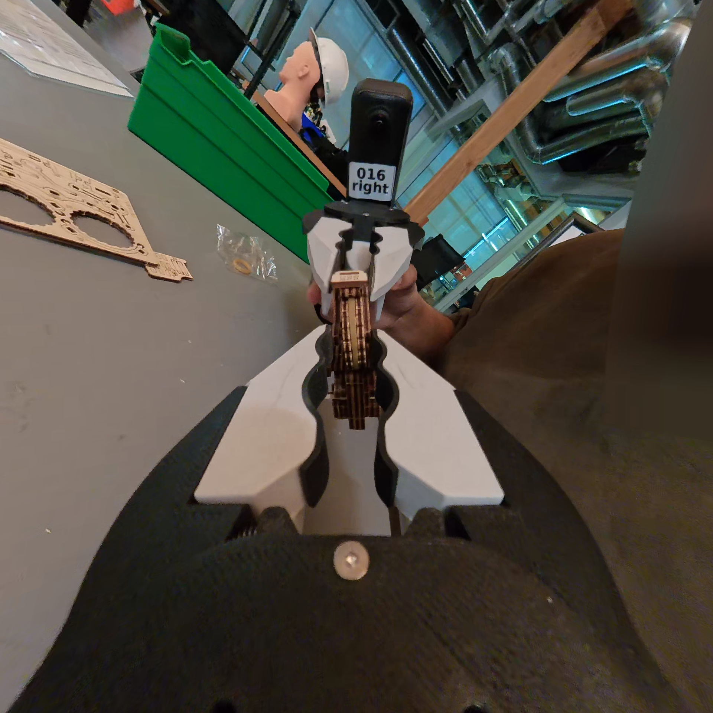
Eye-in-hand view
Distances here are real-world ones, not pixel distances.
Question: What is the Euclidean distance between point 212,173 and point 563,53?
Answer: ~3.05m

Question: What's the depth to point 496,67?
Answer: ~3.06m

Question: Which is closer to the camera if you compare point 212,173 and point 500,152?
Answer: point 212,173

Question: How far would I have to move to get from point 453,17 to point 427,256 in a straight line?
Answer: ~3.58m

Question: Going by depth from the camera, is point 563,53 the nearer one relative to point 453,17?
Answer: yes

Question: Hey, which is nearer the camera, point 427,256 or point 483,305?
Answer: point 483,305

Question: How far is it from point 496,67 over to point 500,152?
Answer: ~1.51m

